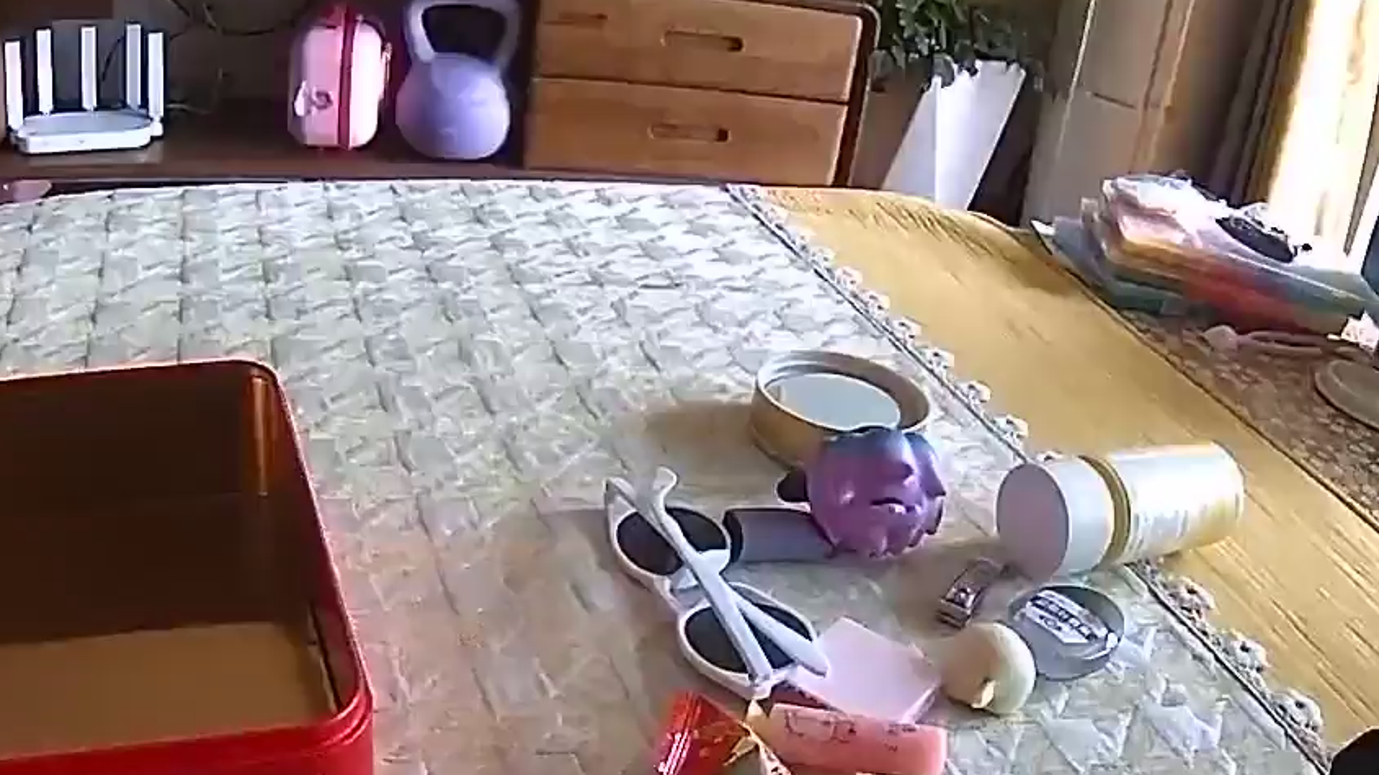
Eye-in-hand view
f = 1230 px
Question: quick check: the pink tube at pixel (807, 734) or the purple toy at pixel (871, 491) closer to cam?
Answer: The pink tube

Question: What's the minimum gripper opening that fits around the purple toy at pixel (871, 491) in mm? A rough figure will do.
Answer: 48 millimeters

